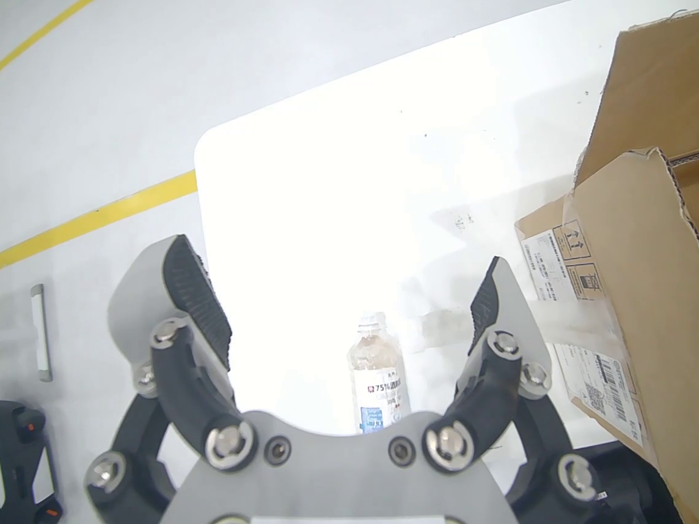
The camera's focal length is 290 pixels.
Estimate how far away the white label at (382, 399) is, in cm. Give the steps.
True size ≈ 6.0 cm
Edges: (356, 401), (404, 398)
Apparent size = √((404 − 356)² + (401 − 398)²) = 48 px
Depth = focal length × true size / apparent size = 290 × 6.0 / 48 = 36.2 cm
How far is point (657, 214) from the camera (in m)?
0.134
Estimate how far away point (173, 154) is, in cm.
127.3
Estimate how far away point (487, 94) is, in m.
0.412
